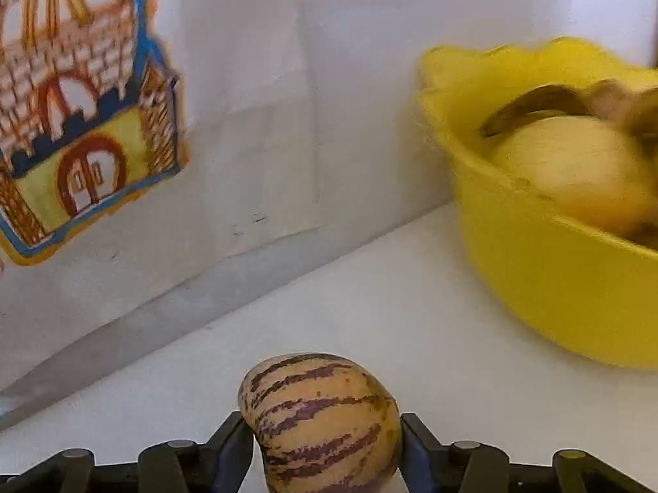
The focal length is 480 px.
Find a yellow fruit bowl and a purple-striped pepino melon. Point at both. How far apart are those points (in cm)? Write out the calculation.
Yellow fruit bowl: pixel (596, 303), depth ~ 15.9 cm
Purple-striped pepino melon: pixel (318, 434), depth ~ 11.3 cm
Gap across the image ~ 10.7 cm
Depth gap = 15.9 - 11.3 = 4.6 cm
Total distance = sqrt(gap across the image**2 + depth gap**2) = sqrt(10.7**2 + 4.6**2) = 11.6 cm
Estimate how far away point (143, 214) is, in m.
0.182
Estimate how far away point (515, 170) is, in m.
0.153
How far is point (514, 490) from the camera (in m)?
0.086
